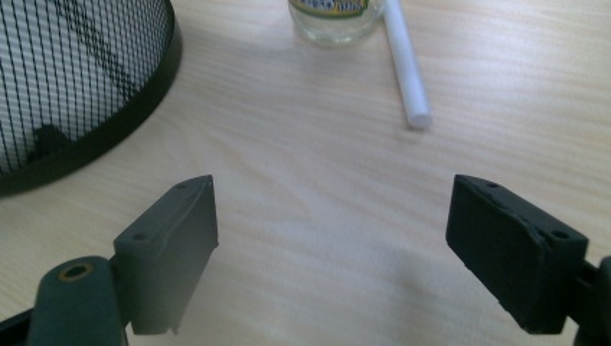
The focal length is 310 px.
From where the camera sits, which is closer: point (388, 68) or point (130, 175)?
point (130, 175)

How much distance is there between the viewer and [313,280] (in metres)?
0.130

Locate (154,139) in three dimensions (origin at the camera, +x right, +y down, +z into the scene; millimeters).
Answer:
(-83, -18, 172)

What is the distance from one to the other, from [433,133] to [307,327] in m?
0.113

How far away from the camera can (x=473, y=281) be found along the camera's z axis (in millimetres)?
126

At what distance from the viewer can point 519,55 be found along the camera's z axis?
0.190 m

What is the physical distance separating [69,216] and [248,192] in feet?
0.287

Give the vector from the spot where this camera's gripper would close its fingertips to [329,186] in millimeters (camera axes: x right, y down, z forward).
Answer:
(3, 0, 39)

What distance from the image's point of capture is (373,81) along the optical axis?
0.607 feet

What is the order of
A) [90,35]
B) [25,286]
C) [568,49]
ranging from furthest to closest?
1. [568,49]
2. [90,35]
3. [25,286]

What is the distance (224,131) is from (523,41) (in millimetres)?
193

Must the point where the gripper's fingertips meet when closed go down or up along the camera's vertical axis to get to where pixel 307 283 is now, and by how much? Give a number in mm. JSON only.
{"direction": "down", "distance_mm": 39}

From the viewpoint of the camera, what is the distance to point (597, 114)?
0.540 ft

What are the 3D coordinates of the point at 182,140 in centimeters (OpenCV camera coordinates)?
(-6.7, -1.7, 17.0)

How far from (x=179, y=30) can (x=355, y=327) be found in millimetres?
210

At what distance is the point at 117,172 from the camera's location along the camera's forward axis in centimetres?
16.2

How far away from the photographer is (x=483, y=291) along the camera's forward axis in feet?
0.407

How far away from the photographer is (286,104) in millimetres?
179

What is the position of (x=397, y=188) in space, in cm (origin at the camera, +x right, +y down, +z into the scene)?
(4.4, 0.7, 14.9)

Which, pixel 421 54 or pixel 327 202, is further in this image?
pixel 421 54

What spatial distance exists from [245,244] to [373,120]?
3.66 inches

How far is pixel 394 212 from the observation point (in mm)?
143

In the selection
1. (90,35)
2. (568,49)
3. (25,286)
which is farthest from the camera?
(568,49)

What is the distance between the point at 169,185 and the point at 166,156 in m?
0.018

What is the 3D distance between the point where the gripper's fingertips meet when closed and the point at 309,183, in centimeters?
4.1

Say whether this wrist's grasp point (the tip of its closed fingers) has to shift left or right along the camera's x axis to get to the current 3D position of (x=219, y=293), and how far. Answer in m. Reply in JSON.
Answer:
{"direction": "left", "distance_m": 0.044}
